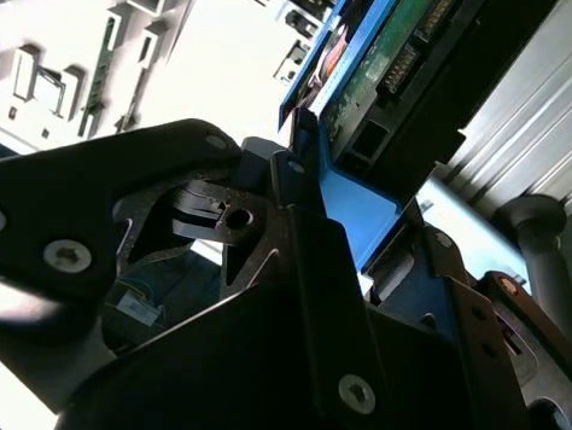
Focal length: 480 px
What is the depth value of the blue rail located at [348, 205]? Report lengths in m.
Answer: 0.133 meters
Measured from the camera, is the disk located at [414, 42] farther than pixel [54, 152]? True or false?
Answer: true
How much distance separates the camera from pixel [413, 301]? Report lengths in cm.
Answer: 11.4 centimeters
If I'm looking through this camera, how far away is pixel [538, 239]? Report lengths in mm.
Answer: 490 millimeters
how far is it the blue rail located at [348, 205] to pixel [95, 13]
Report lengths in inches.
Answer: 16.9 inches
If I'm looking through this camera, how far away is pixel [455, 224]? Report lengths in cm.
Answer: 50.3 centimeters
